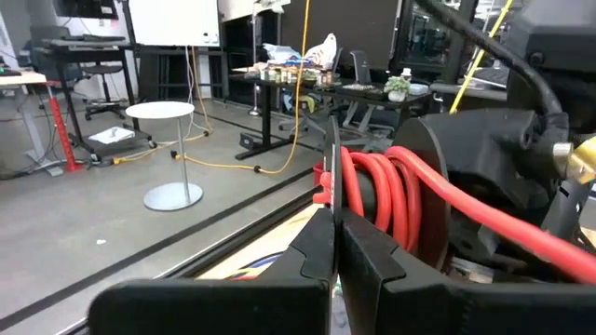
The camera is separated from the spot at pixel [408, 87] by 1.89 meters.
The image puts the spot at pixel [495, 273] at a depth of 0.15 meters.
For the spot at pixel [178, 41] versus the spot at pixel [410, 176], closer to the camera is the spot at pixel [410, 176].
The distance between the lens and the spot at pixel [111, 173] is 2.60 meters.
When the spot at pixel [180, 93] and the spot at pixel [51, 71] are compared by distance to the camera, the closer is the spot at pixel [51, 71].
